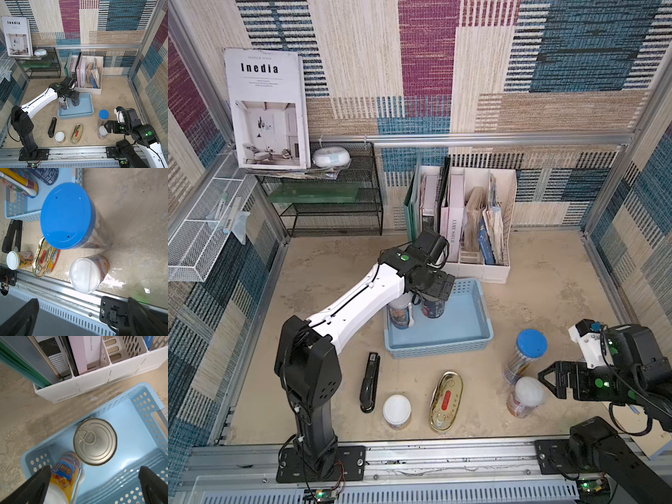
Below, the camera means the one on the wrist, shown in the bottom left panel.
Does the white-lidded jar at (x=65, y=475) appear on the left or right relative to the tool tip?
left
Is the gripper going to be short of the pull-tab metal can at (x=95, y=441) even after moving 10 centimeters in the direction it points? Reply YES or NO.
NO.
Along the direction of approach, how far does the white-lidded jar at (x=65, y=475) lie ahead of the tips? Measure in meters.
0.036
